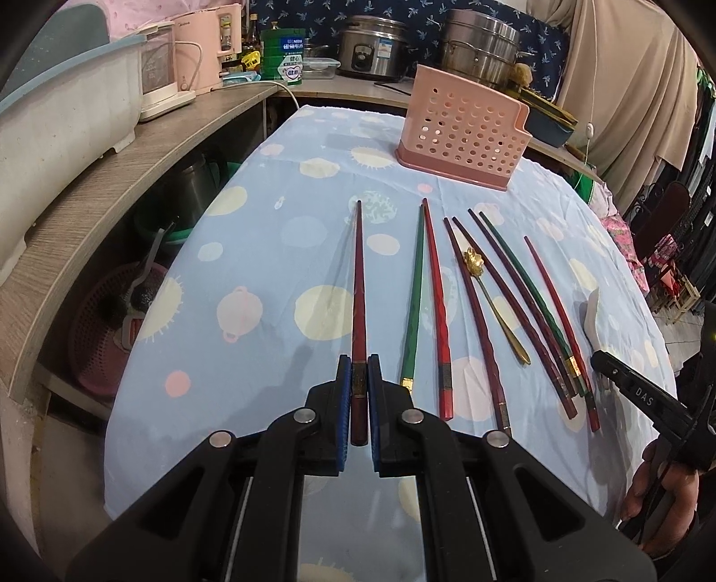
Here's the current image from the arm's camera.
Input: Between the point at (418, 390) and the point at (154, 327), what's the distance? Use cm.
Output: 19.6 cm
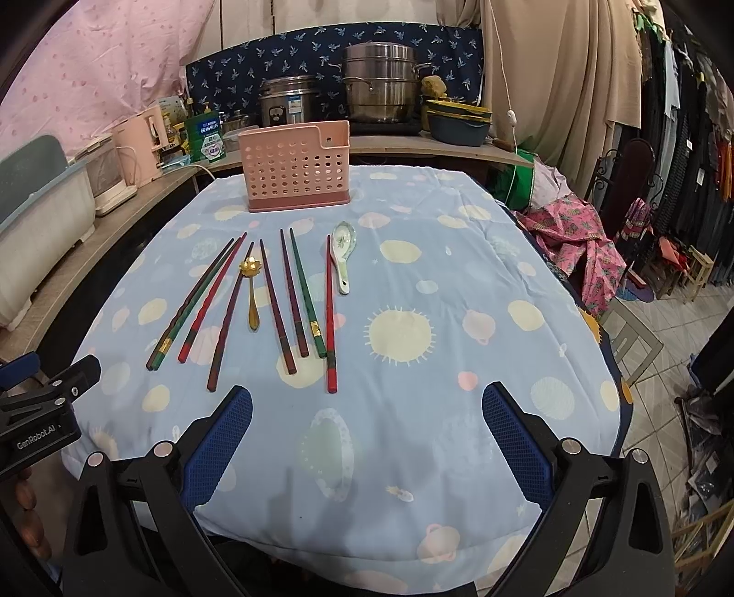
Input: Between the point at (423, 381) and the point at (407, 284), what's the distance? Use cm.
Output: 12.3 cm
